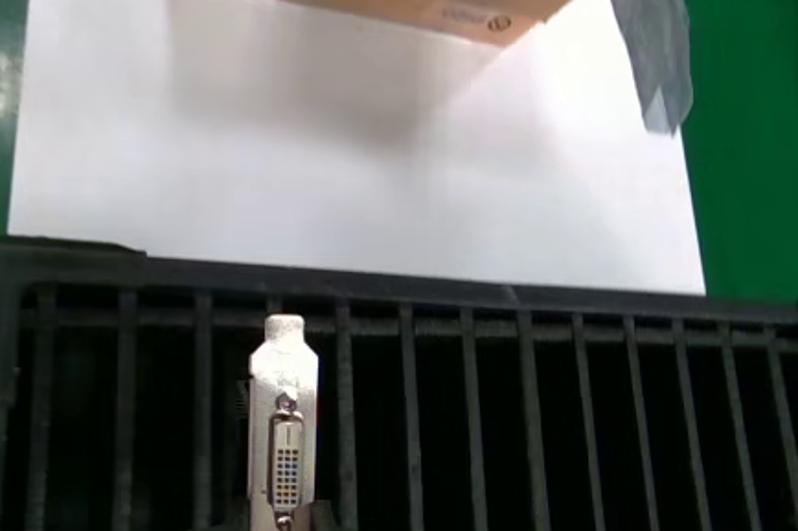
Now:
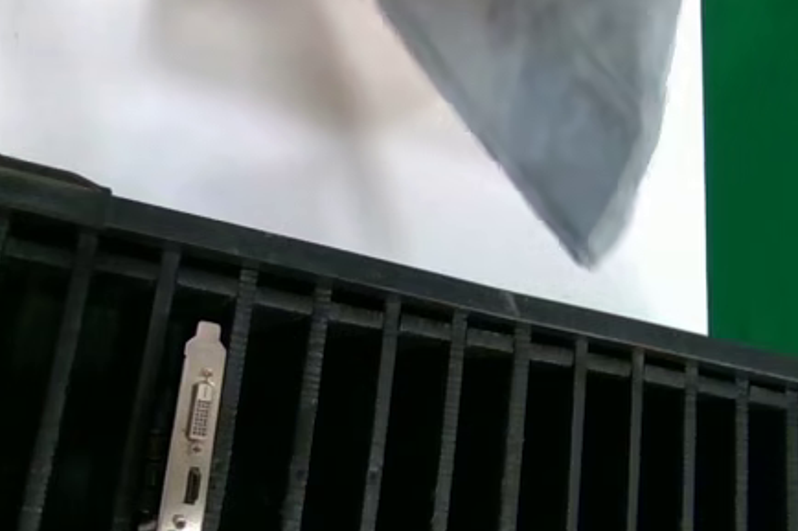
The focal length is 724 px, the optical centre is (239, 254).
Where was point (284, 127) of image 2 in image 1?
[304, 153]
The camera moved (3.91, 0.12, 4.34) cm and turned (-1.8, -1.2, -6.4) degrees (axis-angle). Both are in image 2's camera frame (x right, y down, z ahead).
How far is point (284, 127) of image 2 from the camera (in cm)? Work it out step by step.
In image 1: (304, 153)
Lens distortion: small
Corrected for the turn = (304, 153) rotated by (1.8, 1.2, 6.4) degrees = (332, 138)
Disparity in x = 332 - 284 = 48 px
Pixels from centre = 332 - 239 = 93 px
Depth = (focal length * move right - pixels from centre * move ahead) / disparity = (724 * 3.91 - 93 * 4.34) / 48 = (2830.84 - 403.62) / 48 = 2427.22 / 48 = 50.6 cm
